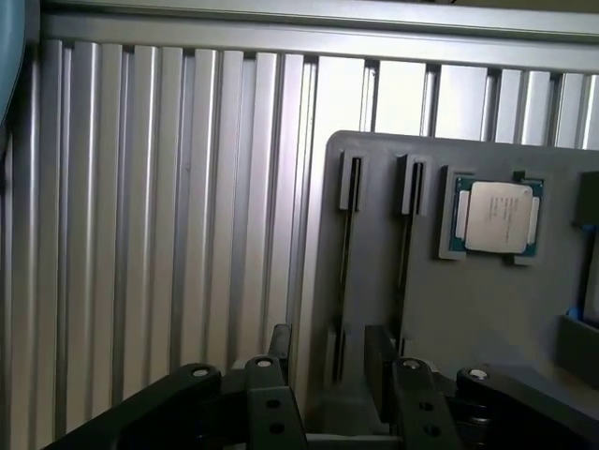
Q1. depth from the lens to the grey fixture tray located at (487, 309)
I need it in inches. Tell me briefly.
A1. Approximately 9.4 in.

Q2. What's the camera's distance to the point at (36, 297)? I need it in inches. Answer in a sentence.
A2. It's 10.0 in away.

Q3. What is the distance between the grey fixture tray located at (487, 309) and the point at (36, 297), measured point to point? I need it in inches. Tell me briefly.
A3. About 12.0 in, straight-line.

